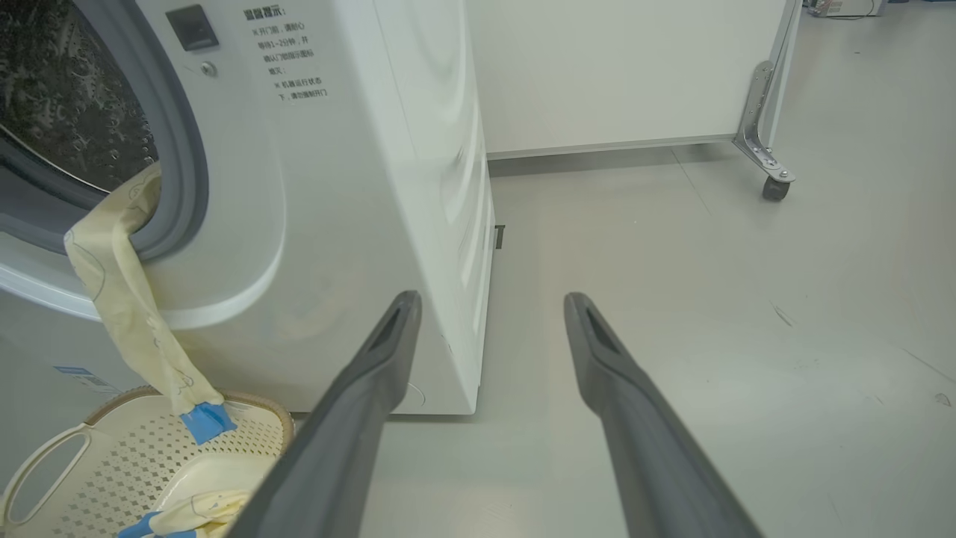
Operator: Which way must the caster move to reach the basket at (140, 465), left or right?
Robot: Left
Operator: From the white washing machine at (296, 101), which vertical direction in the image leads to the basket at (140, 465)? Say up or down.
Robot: Down
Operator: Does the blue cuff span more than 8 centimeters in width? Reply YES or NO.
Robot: NO
